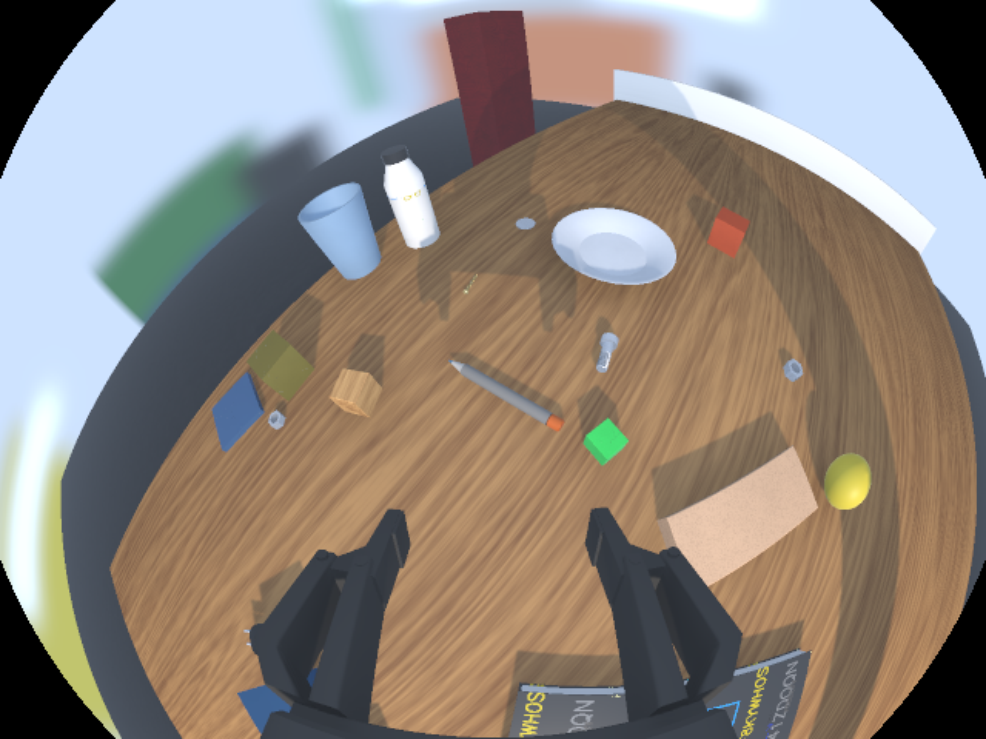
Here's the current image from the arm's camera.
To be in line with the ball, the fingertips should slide 11.0 inches right.
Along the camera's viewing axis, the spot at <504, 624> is 7.0 inches out.
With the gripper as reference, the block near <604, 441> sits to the right.
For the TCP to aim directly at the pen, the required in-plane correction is 0.4 inches right and 0.5 inches up.
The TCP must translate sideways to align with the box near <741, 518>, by 6.8 inches right.
